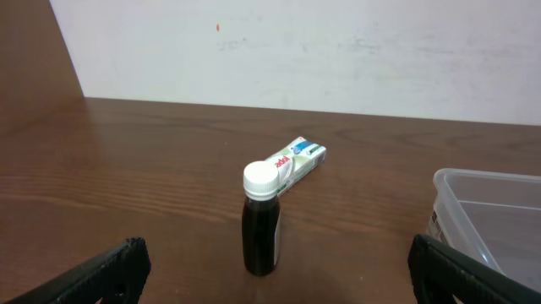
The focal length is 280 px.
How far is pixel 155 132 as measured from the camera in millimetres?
523

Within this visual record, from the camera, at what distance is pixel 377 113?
59.7 centimetres

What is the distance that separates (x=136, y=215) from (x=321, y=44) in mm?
443

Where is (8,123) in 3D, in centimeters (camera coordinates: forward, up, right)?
(50.5, 5.4, -48.9)

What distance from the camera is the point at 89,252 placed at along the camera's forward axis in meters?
0.29

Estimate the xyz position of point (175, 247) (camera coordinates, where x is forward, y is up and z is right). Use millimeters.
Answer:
(297, -103, -105)

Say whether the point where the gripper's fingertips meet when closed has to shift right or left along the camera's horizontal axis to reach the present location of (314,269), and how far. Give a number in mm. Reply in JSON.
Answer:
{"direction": "right", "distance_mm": 44}

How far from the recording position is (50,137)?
497mm

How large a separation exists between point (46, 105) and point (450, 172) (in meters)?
0.73

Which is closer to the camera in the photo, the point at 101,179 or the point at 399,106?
the point at 101,179

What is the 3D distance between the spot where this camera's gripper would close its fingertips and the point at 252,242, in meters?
0.16

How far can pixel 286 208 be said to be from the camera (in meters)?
0.35

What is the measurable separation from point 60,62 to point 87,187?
0.39 meters

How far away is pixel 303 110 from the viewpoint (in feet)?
2.02

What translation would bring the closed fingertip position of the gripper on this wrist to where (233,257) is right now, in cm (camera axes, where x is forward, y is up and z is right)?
(19.2, -7.7, -3.9)

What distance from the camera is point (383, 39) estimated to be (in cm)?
52.0

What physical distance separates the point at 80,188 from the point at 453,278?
0.44m

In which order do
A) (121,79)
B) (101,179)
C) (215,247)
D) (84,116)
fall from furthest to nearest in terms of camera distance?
(121,79) > (84,116) > (101,179) > (215,247)

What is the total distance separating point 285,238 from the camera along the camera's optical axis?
311mm

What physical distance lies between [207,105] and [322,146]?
313 millimetres

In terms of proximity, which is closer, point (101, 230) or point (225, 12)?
point (101, 230)

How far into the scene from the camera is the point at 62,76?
0.61 metres

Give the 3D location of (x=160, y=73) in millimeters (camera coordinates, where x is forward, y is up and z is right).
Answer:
(618, 178, -253)

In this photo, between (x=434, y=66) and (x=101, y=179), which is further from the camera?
(x=434, y=66)

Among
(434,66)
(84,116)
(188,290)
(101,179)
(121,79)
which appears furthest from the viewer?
(121,79)

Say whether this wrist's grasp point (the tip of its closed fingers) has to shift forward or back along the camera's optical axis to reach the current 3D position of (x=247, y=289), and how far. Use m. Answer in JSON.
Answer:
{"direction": "forward", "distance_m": 0.163}

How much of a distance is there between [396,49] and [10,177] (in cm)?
67.6
